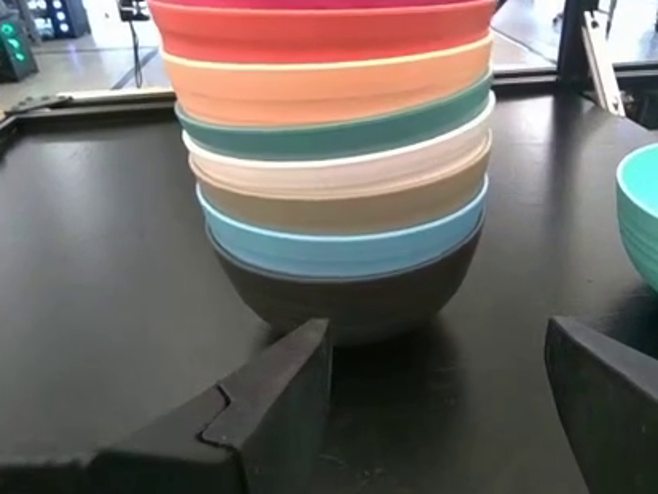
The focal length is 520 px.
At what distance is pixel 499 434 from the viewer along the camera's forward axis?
0.755 feet

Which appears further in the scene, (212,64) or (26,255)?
(26,255)

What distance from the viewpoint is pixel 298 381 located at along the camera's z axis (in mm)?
81

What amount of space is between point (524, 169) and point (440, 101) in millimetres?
315

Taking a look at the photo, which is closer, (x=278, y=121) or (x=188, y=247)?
(x=278, y=121)

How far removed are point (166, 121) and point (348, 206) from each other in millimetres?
518

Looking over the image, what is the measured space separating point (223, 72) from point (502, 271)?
0.751 ft

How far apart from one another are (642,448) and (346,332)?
0.179 m

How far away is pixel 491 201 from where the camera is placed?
42.2 cm

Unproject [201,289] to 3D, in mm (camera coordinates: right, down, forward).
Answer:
(-82, 28, 352)

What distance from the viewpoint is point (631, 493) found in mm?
70

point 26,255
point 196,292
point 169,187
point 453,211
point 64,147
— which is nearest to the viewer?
point 453,211

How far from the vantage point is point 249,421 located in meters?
0.065

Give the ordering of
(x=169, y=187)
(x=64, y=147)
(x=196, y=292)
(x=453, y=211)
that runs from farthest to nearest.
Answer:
(x=64, y=147) → (x=169, y=187) → (x=196, y=292) → (x=453, y=211)

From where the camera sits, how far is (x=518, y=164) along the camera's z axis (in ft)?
1.573

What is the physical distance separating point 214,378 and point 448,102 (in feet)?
0.608

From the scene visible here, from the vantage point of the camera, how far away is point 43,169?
55.3cm

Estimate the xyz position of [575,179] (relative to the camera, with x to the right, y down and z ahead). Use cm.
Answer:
(22.3, -6.1, 44.3)

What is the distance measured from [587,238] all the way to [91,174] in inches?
18.02

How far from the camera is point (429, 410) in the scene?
0.247 m

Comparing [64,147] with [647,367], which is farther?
[64,147]

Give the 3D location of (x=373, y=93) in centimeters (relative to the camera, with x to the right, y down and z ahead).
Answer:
(1.6, -5.4, 18.0)

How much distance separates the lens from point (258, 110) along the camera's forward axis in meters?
0.189
